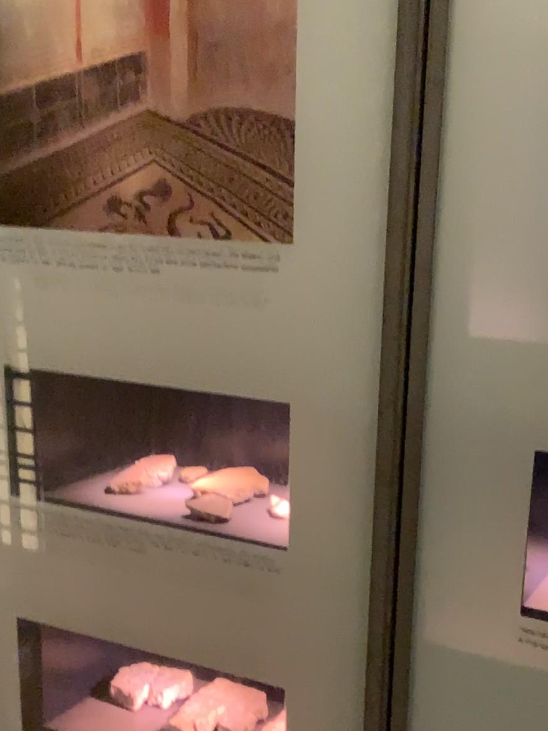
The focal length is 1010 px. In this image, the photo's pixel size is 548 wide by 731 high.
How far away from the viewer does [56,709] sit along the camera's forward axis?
1.26m

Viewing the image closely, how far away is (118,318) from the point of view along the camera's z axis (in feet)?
3.44

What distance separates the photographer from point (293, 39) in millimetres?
908

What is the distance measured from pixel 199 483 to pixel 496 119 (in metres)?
0.59

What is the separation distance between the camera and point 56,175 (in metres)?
1.06

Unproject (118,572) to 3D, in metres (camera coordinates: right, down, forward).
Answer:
(-0.17, 0.23, 1.11)

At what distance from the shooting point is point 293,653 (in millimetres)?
1003

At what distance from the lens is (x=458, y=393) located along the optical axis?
0.87 meters

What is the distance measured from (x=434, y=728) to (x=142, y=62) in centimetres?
69

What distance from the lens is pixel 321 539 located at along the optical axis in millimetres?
971

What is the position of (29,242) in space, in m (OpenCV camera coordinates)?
(-0.26, -0.13, 1.10)

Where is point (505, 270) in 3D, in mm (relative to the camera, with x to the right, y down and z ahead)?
(192, -78, 833)

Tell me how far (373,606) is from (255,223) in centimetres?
38

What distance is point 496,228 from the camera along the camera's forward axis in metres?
0.83

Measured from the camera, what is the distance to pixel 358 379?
3.04 ft

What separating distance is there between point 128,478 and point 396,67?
0.63 m
